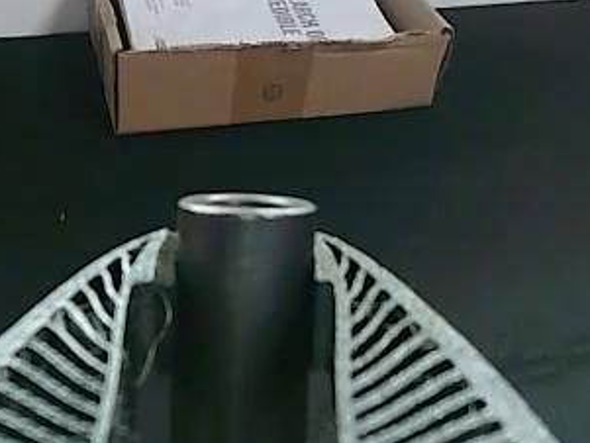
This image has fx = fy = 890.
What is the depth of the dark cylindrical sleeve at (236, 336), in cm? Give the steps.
Real size ≈ 2.0 cm
Opposite edges: (173, 333), (312, 341)
Apparent size = √((312 - 173)² + (341 - 333)²) = 139 px
Distance from the camera = focal length × real size / apparent size = 890 × 2.0 / 139 = 12.8 cm
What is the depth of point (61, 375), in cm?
10.0
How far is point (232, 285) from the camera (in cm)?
12.0
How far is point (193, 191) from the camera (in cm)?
44.9
